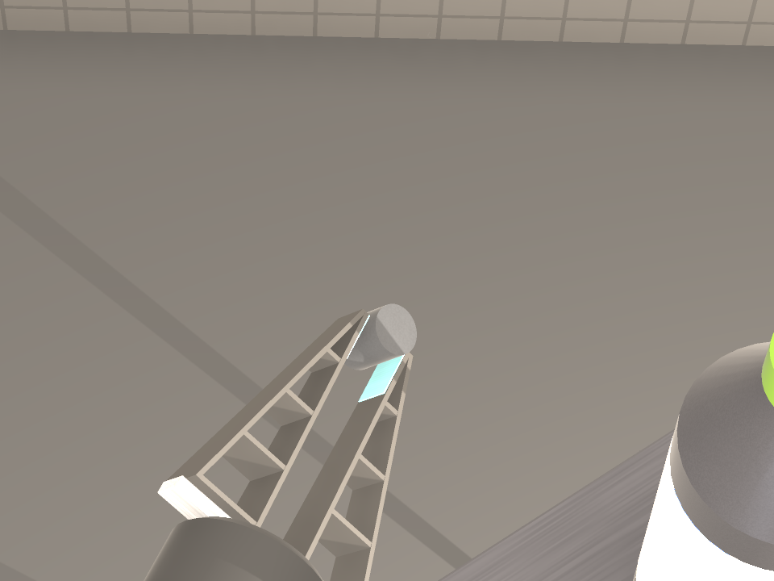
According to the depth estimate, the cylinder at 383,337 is one hundred centimetres from the camera.
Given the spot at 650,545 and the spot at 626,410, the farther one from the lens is the spot at 626,410.
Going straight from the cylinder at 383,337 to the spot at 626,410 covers seventeen centimetres.
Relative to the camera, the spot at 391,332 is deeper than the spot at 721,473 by thirty-one centimetres.
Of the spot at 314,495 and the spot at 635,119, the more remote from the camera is the spot at 635,119.
